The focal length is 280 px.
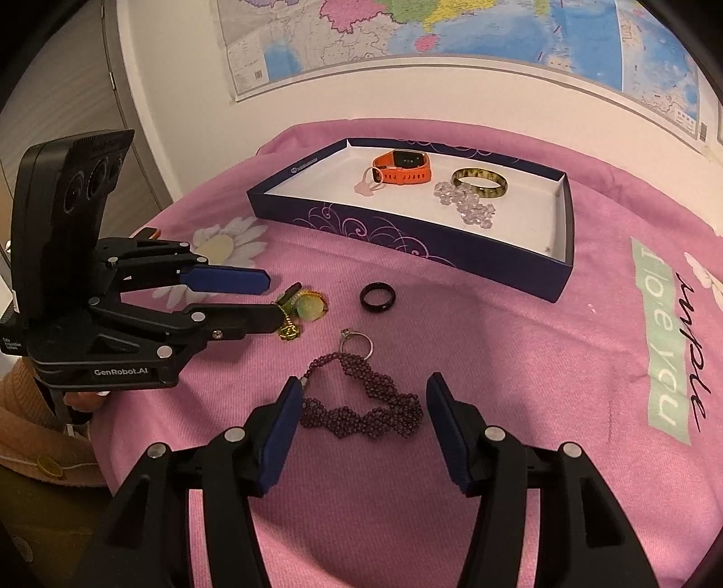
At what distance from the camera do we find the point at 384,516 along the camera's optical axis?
9.2cm

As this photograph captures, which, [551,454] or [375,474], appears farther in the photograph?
[375,474]

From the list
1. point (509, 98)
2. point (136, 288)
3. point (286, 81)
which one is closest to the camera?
point (136, 288)

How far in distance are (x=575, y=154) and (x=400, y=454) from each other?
0.401 meters

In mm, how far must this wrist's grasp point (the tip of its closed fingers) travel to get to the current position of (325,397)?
21

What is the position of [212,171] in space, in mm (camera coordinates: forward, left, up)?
(784, 536, 504)

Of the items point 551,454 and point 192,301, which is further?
point 192,301

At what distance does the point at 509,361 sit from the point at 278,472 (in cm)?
12.0

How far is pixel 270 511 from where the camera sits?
0.317ft

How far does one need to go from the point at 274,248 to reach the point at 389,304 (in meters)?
0.124

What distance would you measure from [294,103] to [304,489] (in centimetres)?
62.2

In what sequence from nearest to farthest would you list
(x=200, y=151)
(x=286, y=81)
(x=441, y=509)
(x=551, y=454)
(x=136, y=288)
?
(x=551, y=454), (x=441, y=509), (x=136, y=288), (x=286, y=81), (x=200, y=151)

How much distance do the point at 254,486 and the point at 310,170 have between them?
0.343m

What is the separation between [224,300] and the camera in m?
0.194

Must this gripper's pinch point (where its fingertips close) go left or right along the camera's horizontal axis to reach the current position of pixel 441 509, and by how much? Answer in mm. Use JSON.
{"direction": "right", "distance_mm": 31}

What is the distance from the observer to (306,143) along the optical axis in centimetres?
46.6

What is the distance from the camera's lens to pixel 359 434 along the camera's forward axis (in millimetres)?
119

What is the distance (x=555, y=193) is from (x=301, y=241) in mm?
278

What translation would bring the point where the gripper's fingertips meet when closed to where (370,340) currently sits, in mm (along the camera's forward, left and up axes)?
(23, -3, 21)

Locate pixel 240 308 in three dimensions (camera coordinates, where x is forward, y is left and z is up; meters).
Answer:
(0.134, 0.063, 0.003)

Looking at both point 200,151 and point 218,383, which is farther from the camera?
point 200,151

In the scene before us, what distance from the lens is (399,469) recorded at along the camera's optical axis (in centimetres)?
10.6

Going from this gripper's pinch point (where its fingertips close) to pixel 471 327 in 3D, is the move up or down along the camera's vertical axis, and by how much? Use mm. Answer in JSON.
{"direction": "up", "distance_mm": 29}

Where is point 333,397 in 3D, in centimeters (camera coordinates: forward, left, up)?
(13.4, 1.5, -4.2)

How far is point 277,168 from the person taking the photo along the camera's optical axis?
1.287 feet

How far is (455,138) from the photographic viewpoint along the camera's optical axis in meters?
0.325

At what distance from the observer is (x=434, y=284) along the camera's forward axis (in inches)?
6.86
